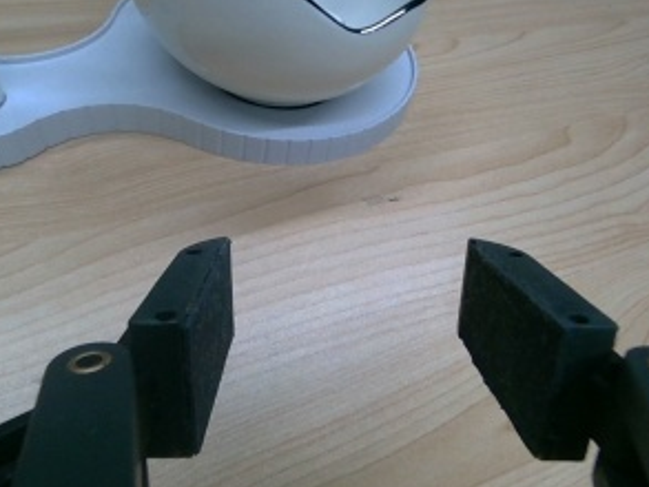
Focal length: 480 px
Q: Hey, which is nearer the camera, the spot at <594, 357> or the spot at <38, 83>?
A: The spot at <594, 357>
Q: Which is further into the scene, the spot at <397, 246> or the spot at <158, 337>?
A: The spot at <397, 246>
Q: How far back from the lens is the spot at <302, 319>? Answer in millimeters.
A: 182 mm
Q: Quick one: depth of the spot at <21, 169>? Answer in millimeters.
A: 196 mm
Q: how far is the spot at <158, 337> from the spot at <302, 319> in real life
Answer in millimeters.
A: 114 mm
Q: How far does the spot at <25, 242> lie from the point of view of this shot? Answer in millimeters.
A: 176 mm
